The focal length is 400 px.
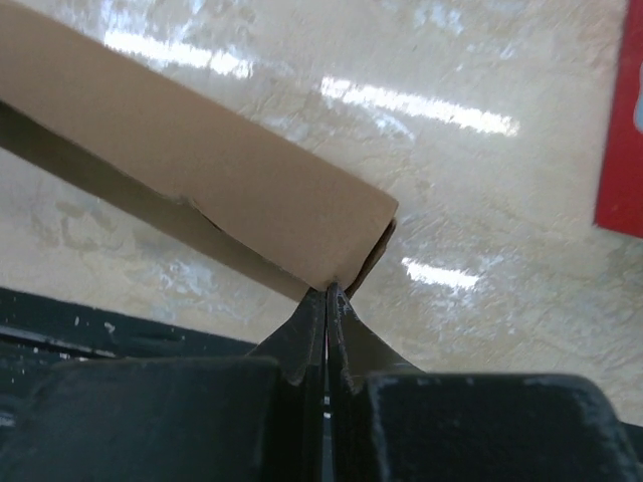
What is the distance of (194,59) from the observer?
238 mm

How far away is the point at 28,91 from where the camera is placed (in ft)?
0.483

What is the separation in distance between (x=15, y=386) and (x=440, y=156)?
34.4 cm

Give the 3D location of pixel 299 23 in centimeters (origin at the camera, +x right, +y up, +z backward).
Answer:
(-1.7, 13.1, -23.1)

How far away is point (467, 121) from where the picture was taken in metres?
0.237

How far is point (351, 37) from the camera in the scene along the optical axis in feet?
0.757

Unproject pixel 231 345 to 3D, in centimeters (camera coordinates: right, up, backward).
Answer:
(-7.0, -7.0, -28.0)

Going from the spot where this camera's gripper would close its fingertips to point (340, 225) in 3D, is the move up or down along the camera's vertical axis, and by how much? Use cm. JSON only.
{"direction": "up", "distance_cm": 2.6}

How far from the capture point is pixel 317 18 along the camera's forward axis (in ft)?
0.753

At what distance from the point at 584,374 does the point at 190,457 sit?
31.2cm

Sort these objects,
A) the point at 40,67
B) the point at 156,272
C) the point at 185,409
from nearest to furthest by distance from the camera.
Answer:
the point at 185,409 → the point at 40,67 → the point at 156,272

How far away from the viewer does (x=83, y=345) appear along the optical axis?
0.947 feet

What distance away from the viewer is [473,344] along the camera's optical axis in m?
0.269

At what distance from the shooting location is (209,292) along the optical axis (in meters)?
0.271

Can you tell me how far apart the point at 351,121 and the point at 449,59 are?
6.7cm

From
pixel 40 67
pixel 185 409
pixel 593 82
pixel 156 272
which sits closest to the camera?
pixel 185 409

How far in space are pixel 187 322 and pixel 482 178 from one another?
0.219 meters

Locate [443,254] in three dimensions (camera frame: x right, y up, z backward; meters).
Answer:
(0.074, -0.005, -0.256)

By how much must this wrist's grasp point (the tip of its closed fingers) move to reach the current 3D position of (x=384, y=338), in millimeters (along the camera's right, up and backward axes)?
(39, -45, -122)

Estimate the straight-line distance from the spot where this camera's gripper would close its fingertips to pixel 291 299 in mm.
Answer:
123

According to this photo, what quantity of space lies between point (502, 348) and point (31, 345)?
1.105ft

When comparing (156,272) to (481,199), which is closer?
(481,199)

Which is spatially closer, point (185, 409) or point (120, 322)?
point (185, 409)

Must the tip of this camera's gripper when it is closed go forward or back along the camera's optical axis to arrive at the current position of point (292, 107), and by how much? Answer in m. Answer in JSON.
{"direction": "forward", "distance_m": 0.092}

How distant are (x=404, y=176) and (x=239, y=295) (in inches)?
5.31

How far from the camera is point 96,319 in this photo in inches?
11.17

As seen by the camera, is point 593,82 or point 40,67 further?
point 593,82
